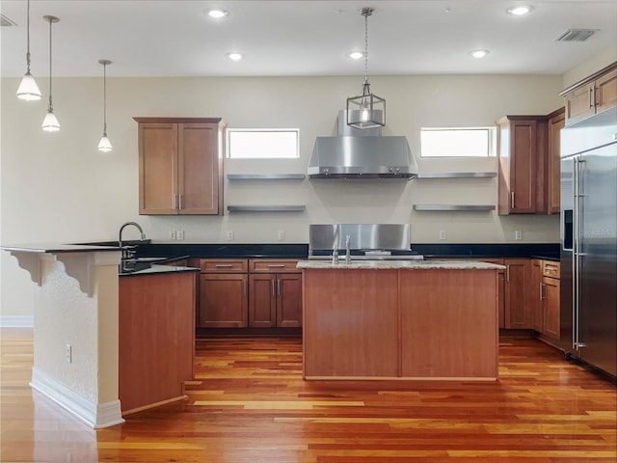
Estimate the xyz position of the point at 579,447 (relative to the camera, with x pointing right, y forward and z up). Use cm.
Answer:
(145, 239, -115)

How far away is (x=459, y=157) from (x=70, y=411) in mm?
4655

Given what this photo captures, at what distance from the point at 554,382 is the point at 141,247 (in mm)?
4355

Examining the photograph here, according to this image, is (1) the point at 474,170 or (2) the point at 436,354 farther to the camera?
(1) the point at 474,170

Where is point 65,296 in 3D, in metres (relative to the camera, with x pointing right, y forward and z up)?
(-1.60, 2.95, -0.43)

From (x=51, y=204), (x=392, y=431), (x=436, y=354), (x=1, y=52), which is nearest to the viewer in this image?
(x=392, y=431)

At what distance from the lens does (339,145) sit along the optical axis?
509 centimetres

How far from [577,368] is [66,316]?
13.1 ft

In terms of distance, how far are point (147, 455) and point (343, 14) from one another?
3.53m

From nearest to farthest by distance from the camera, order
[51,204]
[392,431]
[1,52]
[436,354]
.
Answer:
[392,431]
[436,354]
[1,52]
[51,204]

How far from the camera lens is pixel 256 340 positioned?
191 inches

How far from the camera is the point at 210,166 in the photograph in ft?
16.6

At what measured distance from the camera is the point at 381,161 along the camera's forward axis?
16.3 feet

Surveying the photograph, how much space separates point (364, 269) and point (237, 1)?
2.35 meters

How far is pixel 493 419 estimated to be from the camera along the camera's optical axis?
273 centimetres

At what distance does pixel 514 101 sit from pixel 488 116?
1.14 ft

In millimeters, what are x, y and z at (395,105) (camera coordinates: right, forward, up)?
(1056, 5426, 1523)

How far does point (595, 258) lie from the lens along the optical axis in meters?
3.54

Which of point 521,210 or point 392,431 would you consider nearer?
point 392,431

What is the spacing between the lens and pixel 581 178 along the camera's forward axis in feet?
12.0

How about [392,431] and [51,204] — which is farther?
[51,204]

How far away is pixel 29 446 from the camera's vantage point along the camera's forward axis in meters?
2.42

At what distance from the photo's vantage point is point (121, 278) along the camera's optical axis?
2.78 meters
